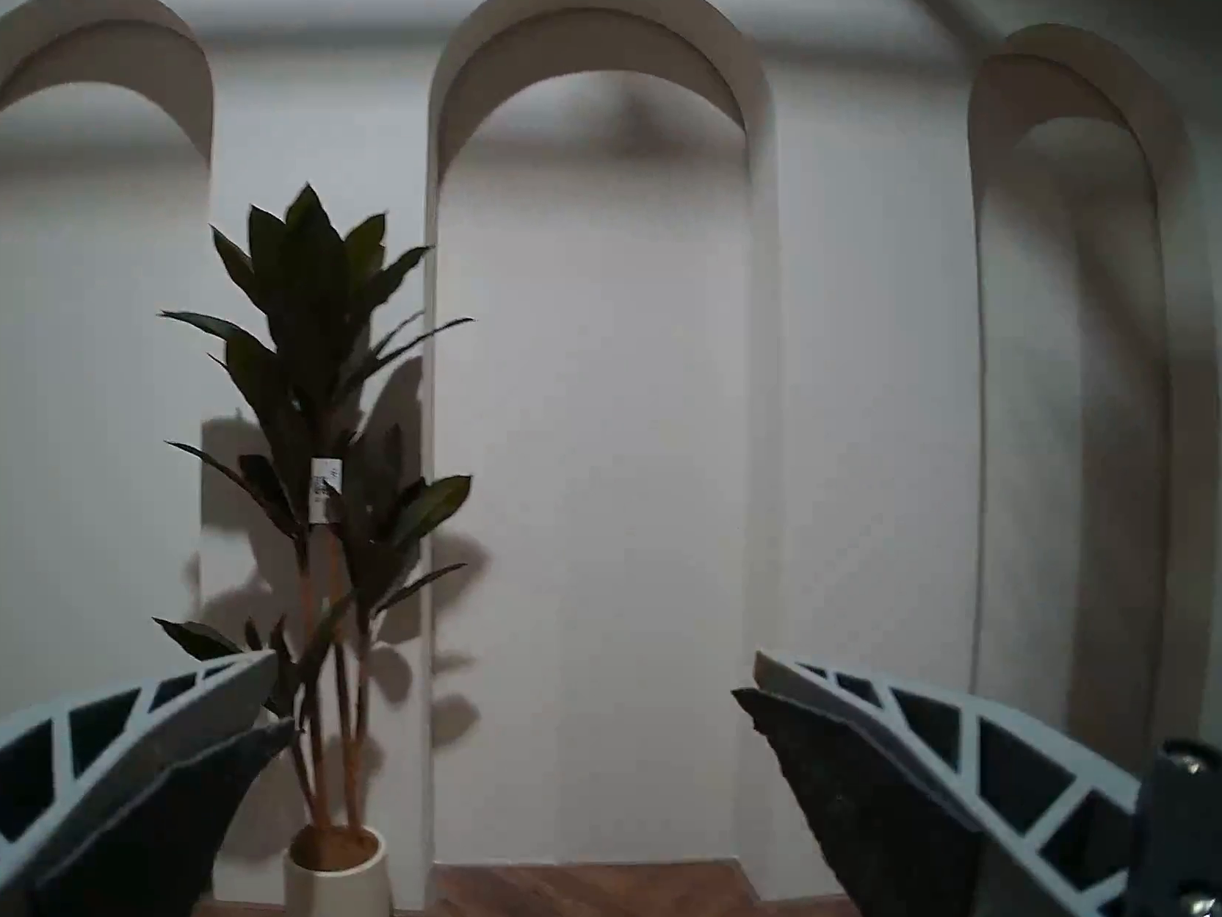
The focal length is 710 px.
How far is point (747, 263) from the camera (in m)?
1.760
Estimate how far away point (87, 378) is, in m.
1.697
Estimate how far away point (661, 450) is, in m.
1.761
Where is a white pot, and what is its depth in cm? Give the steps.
Location: (336, 908)
Opposite edges: (285, 900), (390, 892)
Size in pixels = √((390 - 285)² + (900 - 892)²) = 105 px
Actual size ≈ 21.4 cm
Depth = focal length × actual size / size in pixels = 710 × 21.4 / 105 = 144.7 cm
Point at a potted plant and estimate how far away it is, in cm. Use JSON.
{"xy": [330, 483], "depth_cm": 137.7}
